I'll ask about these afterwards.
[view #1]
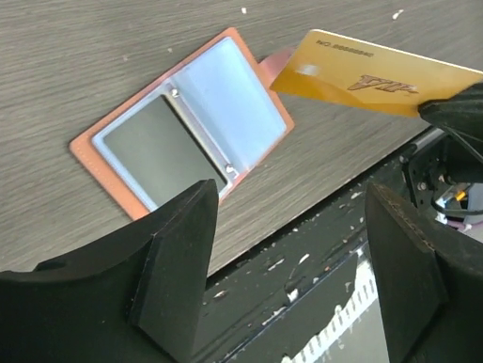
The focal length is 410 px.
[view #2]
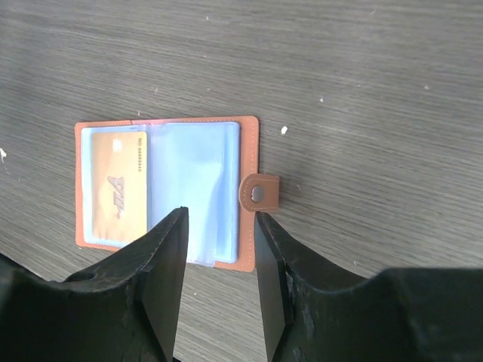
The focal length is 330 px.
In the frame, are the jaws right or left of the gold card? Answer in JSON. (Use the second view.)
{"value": "right"}
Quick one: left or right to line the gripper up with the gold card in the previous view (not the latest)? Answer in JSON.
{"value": "right"}
